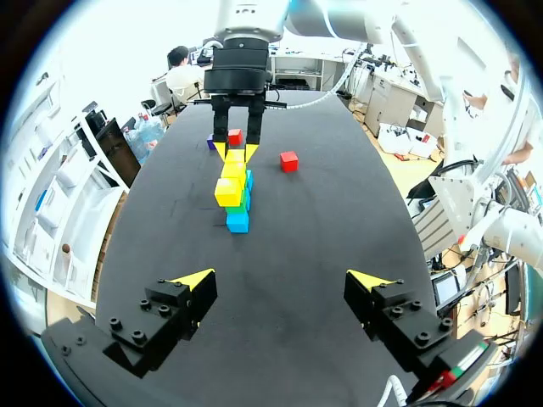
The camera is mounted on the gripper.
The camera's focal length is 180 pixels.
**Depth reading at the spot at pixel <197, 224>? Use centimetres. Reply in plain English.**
About 30.6 cm.

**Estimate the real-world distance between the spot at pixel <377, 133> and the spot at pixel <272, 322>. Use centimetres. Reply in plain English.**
Around 213.9 cm.

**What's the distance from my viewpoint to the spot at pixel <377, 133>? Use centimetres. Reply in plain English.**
That's 170.8 cm.

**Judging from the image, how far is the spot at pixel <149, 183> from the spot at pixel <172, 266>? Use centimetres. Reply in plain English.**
Around 24.9 cm.

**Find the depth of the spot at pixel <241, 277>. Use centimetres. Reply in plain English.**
Close to 25.3 cm.

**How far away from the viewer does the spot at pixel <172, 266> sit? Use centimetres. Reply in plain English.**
25.7 cm or so.

